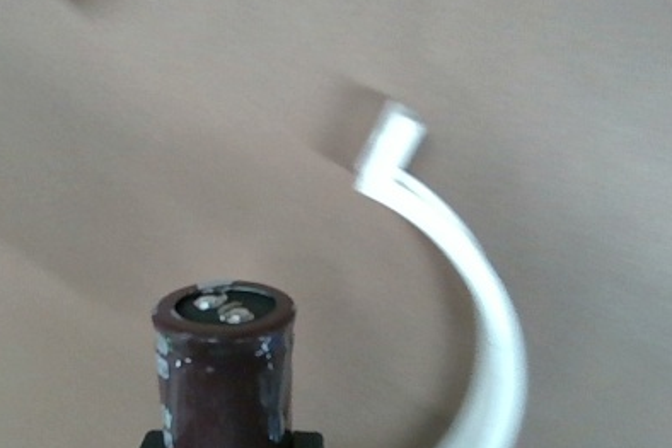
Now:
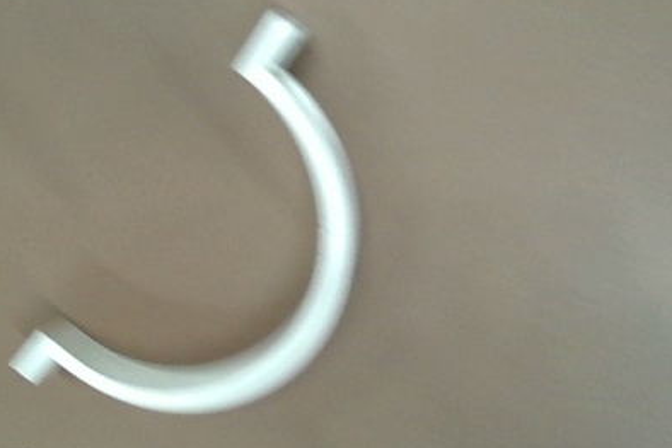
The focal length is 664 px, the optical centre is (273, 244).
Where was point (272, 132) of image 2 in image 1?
[388, 239]
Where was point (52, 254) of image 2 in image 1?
[138, 428]
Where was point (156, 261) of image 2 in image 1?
hidden
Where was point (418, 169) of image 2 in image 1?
[576, 246]
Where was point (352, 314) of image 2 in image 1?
[517, 420]
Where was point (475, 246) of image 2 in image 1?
[655, 317]
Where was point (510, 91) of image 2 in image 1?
out of view
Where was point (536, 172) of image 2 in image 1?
out of view
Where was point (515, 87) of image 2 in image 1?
out of view
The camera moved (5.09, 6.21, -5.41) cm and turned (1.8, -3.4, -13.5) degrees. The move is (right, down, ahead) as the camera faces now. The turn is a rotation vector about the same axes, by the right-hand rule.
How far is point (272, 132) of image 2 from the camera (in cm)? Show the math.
Match in image 1: (388, 239)
Lens distortion: small
Without the rotation = (388, 239) rotated by (-1.8, 3.4, 13.5) degrees = (424, 292)
Disparity in y = 292 - 132 = 160 px
Pixels from centre = 292 - 244 = 48 px
Depth = (focal length × move down - pixels from centre × move ahead) / disparity = (664 × 6.21 - 48 × (-5.41)) / 160 = (4123.44 - (-259.68)) / 160 = 4383.12 / 160 = 27.4 cm
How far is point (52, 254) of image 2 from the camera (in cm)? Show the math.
Match in image 1: (138, 428)
Lens distortion: small
Without the rotation = (138, 428) rotated by (-1.8, 3.4, 13.5) degrees = (136, 416)
Disparity in y = 416 - 254 = 162 px
Pixels from centre = 416 - 244 = 172 px
Depth = (focal length × move down - pixels from centre × move ahead) / disparity = (664 × 6.21 - 172 × (-5.41)) / 162 = (4123.44 - (-930.52)) / 162 = 5053.96 / 162 = 31.2 cm
